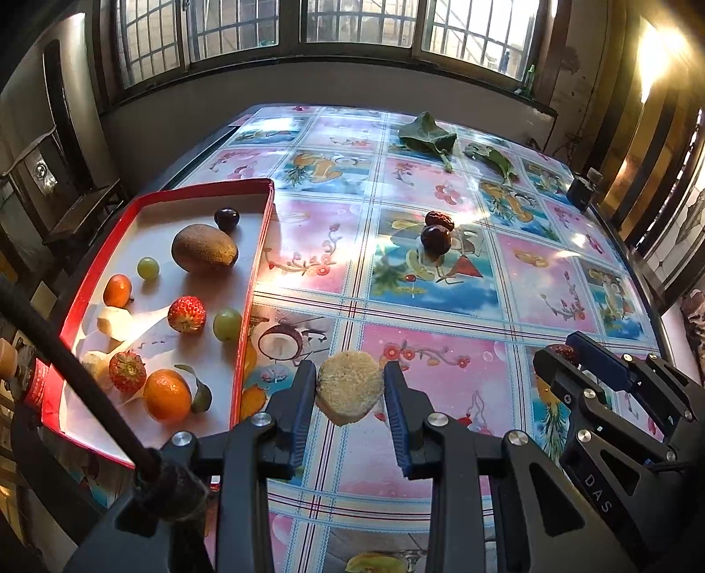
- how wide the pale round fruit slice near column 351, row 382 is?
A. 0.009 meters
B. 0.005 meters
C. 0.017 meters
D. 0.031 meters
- D.
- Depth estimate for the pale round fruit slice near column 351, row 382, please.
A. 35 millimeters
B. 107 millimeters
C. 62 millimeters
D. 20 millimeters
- B.
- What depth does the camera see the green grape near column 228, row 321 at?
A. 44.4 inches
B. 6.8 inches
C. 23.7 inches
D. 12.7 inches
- B.
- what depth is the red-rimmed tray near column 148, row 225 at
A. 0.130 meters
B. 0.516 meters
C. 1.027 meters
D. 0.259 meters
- D.
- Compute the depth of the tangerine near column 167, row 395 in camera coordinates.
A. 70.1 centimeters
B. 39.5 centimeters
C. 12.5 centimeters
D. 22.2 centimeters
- C.
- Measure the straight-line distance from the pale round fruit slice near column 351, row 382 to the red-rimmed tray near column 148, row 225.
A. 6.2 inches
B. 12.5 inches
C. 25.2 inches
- B.
